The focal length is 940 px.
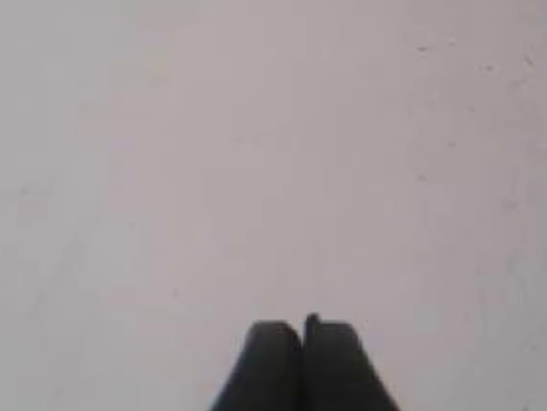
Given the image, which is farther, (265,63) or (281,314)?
(265,63)

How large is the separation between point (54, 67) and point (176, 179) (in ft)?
0.273

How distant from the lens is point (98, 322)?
279 millimetres

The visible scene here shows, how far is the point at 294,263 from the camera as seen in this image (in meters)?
0.289

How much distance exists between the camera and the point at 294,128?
330mm

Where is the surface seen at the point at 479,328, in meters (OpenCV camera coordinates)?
(0.058, 0.035, 0.269)

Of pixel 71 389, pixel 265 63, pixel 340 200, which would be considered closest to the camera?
pixel 71 389

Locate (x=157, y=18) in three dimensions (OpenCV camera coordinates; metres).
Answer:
(-0.048, -0.077, 0.382)

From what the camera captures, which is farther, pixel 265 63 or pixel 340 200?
pixel 265 63

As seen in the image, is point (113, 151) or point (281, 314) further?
point (113, 151)

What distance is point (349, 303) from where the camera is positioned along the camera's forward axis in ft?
0.910

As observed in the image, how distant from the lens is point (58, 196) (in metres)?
0.314

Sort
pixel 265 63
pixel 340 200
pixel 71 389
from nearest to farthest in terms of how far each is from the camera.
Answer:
pixel 71 389 < pixel 340 200 < pixel 265 63

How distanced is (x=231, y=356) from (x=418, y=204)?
0.261 feet

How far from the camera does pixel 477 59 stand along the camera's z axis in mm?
348

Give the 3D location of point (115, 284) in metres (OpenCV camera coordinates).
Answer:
(-0.048, 0.024, 0.289)

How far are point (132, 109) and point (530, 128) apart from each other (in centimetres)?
14.2

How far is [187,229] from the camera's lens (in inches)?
11.87

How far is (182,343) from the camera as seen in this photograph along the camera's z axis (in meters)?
0.273

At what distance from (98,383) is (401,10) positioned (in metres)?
0.195

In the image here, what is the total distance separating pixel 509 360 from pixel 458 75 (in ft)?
0.399

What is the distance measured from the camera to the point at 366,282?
0.282 metres

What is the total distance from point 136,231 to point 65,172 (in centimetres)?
3.9
